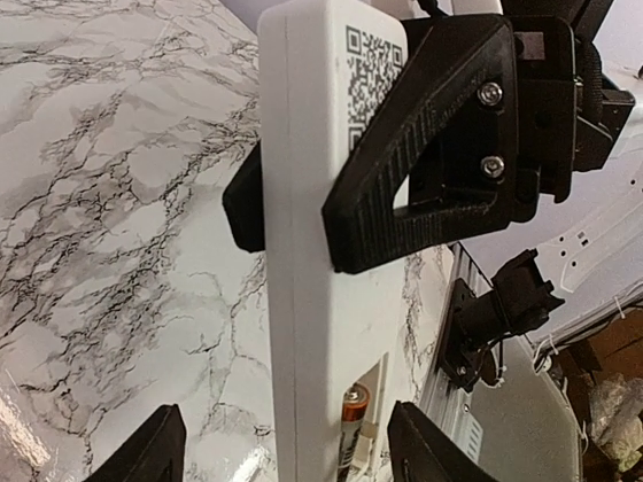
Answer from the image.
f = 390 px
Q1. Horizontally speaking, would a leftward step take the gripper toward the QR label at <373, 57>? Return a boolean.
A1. false

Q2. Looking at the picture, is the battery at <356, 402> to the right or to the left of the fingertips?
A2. right

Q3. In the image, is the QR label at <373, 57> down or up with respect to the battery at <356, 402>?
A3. up

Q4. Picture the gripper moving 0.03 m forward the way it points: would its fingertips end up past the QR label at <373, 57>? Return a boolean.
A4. true

